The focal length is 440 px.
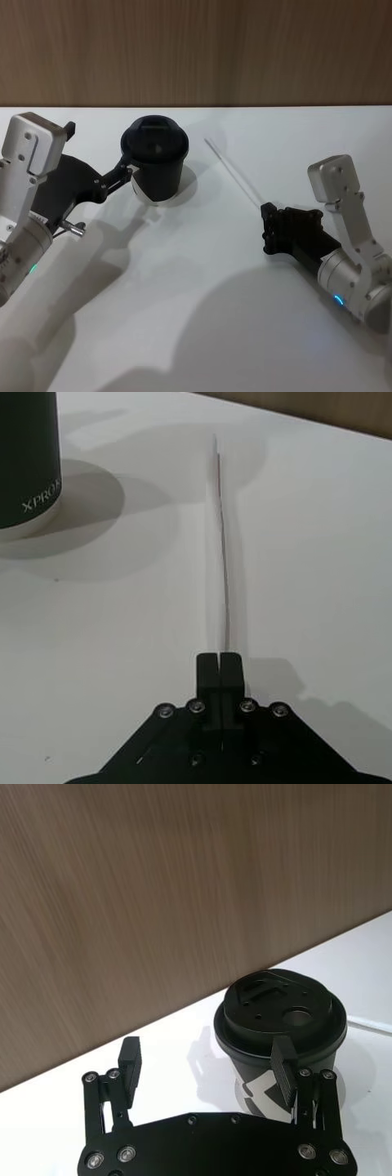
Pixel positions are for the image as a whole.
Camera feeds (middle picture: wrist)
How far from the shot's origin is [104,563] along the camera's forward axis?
0.23m

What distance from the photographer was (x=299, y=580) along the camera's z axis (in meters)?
0.23

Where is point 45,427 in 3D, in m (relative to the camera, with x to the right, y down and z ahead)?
(-0.069, -0.074, 0.197)

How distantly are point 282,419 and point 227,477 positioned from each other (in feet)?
0.28

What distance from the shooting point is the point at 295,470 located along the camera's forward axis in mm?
282

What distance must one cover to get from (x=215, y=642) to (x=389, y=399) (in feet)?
0.73

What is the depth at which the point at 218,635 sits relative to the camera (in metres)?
0.20

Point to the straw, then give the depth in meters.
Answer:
(222,556), 0.230 meters

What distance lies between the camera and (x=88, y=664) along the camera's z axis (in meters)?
0.19

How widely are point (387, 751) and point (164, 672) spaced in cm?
9.2

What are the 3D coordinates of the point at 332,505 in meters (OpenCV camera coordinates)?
(0.081, -0.049, 0.262)

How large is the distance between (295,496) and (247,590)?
3.16 inches

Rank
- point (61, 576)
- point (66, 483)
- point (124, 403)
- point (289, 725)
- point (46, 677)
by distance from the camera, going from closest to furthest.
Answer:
1. point (289, 725)
2. point (46, 677)
3. point (61, 576)
4. point (66, 483)
5. point (124, 403)

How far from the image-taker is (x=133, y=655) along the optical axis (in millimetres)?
195

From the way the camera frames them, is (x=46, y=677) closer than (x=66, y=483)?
Yes

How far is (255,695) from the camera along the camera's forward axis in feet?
0.61

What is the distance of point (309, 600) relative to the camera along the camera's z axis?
0.720ft

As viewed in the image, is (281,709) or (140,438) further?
(140,438)
